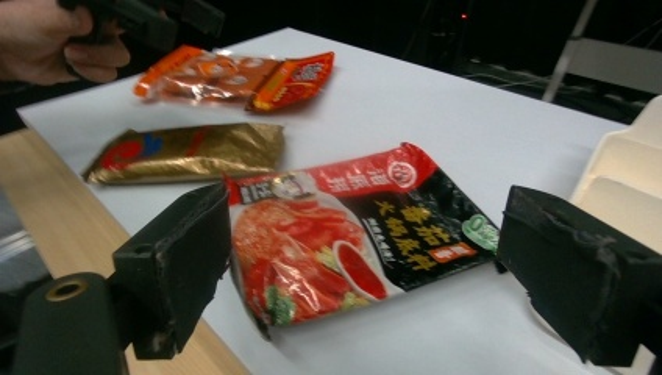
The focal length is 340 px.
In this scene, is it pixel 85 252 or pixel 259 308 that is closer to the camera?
pixel 259 308

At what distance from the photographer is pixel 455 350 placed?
217mm

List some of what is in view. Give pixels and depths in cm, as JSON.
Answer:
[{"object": "packet", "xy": [352, 227], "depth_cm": 25.9}]

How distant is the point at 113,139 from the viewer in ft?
1.187

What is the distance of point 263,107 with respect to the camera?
440mm

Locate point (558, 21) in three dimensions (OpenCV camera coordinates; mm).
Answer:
(1225, -892, 1809)

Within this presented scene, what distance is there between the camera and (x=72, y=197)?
0.353m

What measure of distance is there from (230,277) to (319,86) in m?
0.306

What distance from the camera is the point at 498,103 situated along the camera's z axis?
0.471 m

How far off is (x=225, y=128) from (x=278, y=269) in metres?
0.202

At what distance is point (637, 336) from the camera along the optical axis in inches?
2.39

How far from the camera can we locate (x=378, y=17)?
147.0 cm

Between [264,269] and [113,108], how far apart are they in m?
0.386

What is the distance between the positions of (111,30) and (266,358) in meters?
0.296

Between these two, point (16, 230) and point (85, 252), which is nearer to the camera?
point (85, 252)

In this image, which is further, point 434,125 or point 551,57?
point 551,57

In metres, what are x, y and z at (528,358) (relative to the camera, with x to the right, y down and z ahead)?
(0.125, 0.108, 0.212)

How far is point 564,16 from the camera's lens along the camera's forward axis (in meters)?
1.782
